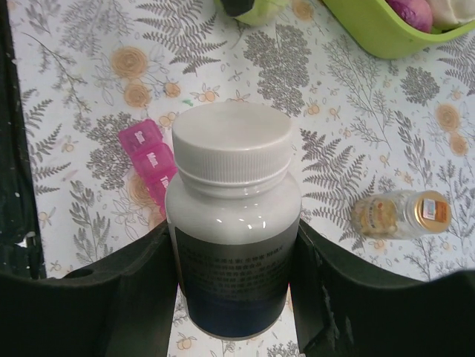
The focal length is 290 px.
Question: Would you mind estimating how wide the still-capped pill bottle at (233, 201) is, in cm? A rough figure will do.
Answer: 4 centimetres.

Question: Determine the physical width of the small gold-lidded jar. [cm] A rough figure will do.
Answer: 5 centimetres.

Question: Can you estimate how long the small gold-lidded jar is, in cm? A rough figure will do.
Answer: 10 centimetres.

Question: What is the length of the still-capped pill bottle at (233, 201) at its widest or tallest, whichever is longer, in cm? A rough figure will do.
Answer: 9 centimetres.

